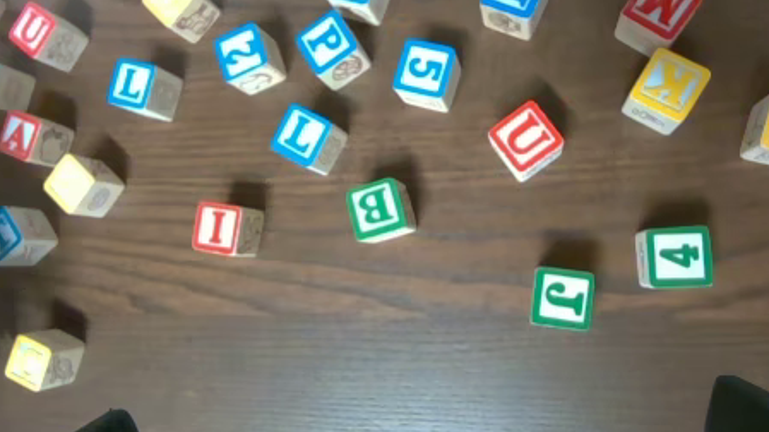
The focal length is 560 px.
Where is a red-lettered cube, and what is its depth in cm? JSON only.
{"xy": [526, 139], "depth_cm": 29.8}
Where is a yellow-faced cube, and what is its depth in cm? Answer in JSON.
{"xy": [668, 88], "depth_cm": 28.4}
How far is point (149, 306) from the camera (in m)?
0.379
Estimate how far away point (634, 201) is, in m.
0.313
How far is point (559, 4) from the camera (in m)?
0.328
